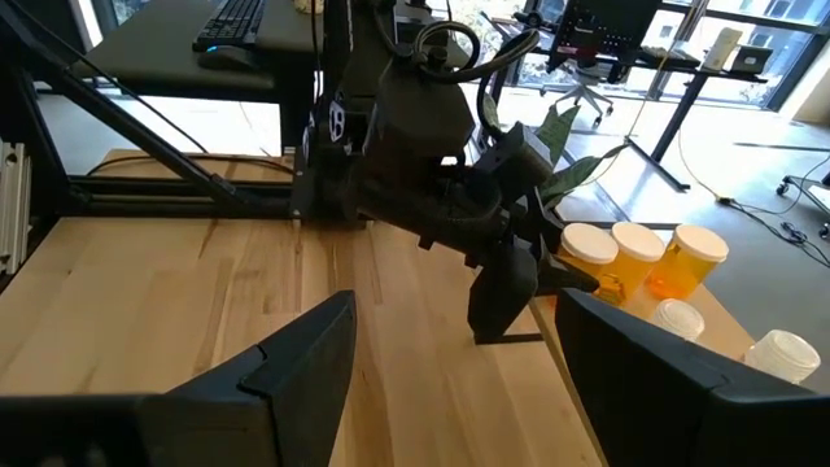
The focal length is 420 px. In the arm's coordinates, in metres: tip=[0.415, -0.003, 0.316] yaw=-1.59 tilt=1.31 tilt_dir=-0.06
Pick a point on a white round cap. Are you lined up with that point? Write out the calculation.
White round cap: pixel (698, 240)
Spot straight below the gripper: below the picture
Error right in the picture ≈ 0.250 m
Error up in the picture ≈ 0.216 m
Picture right, in the arm's axes = (cos(yaw), sin(yaw)) = (cos(-1.59), sin(-1.59)) = (-0.019, -1.000)
Picture up, in the arm's axes = (-sin(yaw), cos(yaw)) = (1.000, -0.019)
Move = error right × picture right + error up × picture up = 0.250 × (-0.019, -1.000) + 0.216 × (1.000, -0.019) = (0.211, -0.254) m
Target = tip + move = (0.415, -0.003) + (0.211, -0.254) = (0.626, -0.257) m
Length of the move = √(0.211² + (-0.254)²) = 0.330 m
Lined up (within 0.02 m)? 0.330 ≥ 0.02, so no
